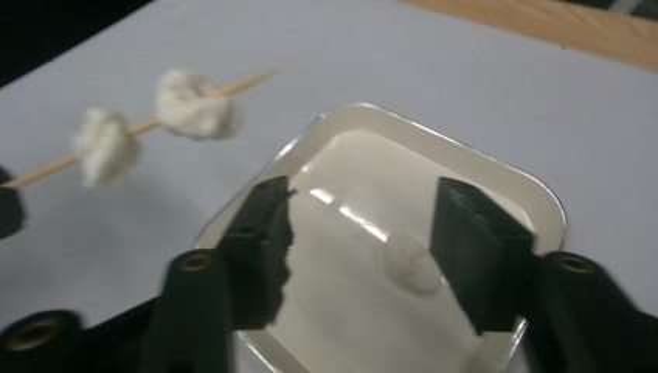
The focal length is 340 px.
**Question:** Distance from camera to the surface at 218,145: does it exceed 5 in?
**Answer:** yes

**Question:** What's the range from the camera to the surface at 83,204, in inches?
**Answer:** 9 in

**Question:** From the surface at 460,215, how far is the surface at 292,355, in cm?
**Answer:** 11 cm

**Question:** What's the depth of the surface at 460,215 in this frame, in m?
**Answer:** 0.08 m

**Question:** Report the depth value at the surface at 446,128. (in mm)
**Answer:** 225 mm

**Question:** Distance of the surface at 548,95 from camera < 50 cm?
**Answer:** yes

